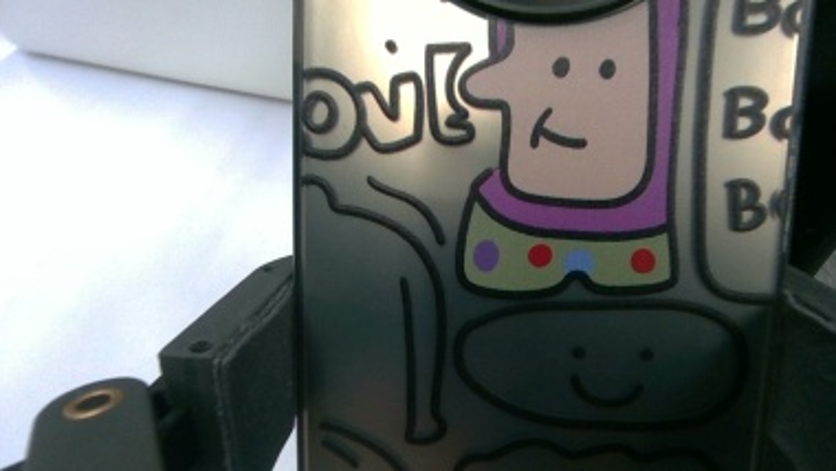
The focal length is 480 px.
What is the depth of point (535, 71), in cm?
7.1
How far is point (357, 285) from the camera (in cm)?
7.7
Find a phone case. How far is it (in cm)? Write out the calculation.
Position in the image: (546, 141)
Edges: (298, 246), (784, 246)
Span in pixels = 784 − 298 = 486 px
Actual span ≈ 7.6 cm
Depth = focal length × actual span / span in pixels = 480 × 7.6 / 486 = 7.5 cm
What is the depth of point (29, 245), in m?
0.218
